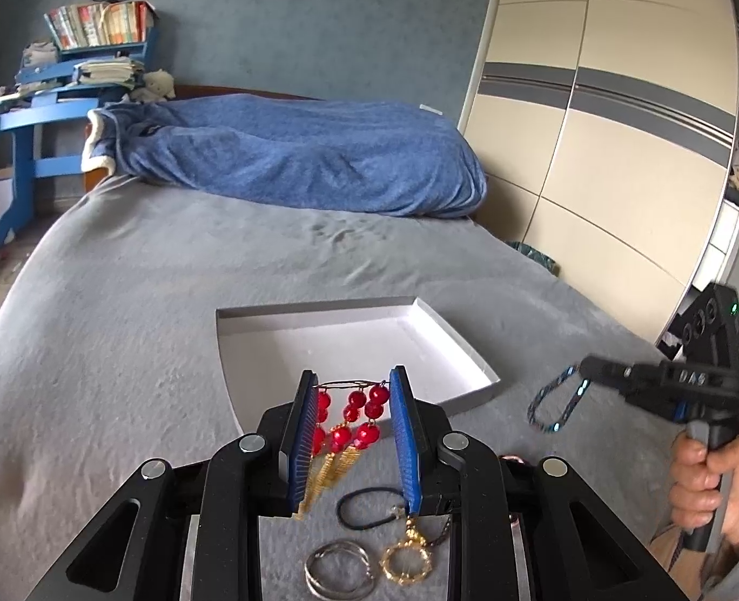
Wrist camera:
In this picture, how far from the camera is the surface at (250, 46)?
1.244 m.
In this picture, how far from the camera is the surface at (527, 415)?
0.372 m.
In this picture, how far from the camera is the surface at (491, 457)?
0.073 m.
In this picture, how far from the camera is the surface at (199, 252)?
0.532 m.
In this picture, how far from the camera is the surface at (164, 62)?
1.096 m.
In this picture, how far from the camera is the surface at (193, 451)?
0.233 m.
